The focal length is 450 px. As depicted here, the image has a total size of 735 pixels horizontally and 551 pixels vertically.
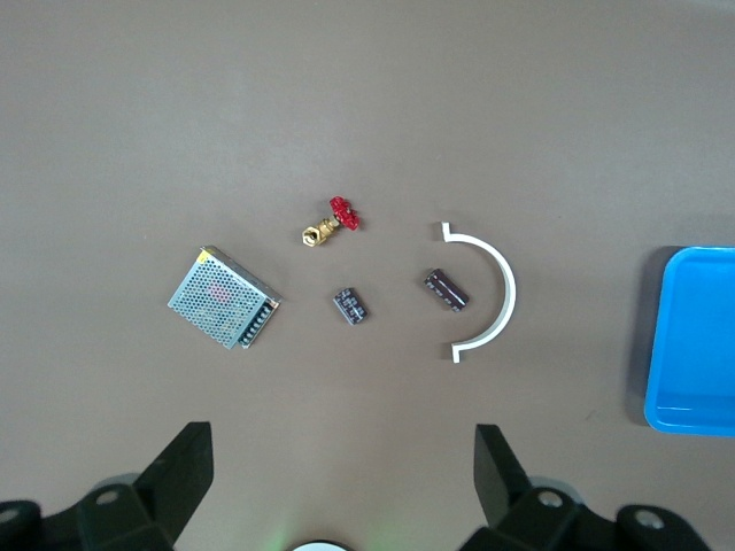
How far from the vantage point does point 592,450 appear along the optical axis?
0.664 meters

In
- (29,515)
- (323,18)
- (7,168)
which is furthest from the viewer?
(7,168)

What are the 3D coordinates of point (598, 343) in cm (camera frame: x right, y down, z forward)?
(32.8, 9.1, 63.7)

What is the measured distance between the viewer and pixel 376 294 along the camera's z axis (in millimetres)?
643

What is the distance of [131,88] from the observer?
61.5 centimetres

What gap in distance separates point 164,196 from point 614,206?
63.1 centimetres

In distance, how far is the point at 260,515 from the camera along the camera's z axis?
2.345 ft

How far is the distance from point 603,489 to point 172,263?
28.86 inches

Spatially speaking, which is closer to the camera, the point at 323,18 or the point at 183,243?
the point at 323,18

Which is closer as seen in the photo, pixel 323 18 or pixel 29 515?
pixel 29 515

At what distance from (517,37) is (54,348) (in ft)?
2.659

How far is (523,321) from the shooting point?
638 millimetres

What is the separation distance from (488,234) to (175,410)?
545 millimetres

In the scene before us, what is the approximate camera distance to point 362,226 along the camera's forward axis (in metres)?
0.628

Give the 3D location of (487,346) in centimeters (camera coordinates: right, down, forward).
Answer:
(16.9, 9.6, 64.7)

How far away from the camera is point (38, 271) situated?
2.185 ft

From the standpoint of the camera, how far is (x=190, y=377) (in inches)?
26.82

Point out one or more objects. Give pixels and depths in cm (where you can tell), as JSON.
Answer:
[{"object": "capacitor", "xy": [445, 289], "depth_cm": 61.1}, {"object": "metal mesh box", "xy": [224, 297]}, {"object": "red-handled valve", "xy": [331, 224], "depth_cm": 60.4}]
